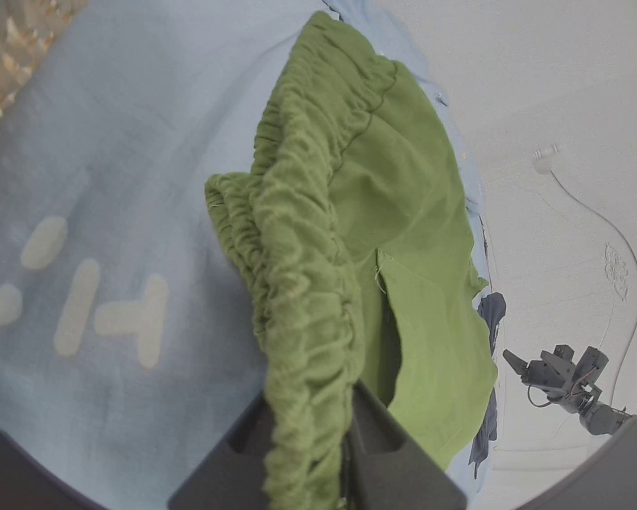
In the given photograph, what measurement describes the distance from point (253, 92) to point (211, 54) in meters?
0.033

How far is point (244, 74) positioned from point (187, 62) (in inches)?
1.32

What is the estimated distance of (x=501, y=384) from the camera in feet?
2.167

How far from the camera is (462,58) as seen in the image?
0.952m

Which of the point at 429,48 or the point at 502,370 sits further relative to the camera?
the point at 429,48

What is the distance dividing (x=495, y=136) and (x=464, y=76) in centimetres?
43.9

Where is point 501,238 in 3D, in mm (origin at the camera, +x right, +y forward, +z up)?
(841, 898, 68)

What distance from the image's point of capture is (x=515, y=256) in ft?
2.698

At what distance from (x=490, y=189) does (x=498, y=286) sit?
1.724ft

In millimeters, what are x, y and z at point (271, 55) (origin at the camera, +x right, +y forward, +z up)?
(-33, 132, 144)

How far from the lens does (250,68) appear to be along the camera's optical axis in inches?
4.46

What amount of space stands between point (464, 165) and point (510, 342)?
2.247 feet

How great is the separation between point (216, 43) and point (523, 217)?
1254mm

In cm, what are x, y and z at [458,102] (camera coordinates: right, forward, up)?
(92.7, 120.3, 98.8)

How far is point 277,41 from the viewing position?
14.0 centimetres

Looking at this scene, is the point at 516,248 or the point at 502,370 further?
the point at 516,248

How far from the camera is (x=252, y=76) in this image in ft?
0.374

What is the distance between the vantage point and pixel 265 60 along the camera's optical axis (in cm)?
12.5

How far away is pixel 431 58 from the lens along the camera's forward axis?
1008mm

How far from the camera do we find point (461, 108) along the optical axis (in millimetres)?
1230
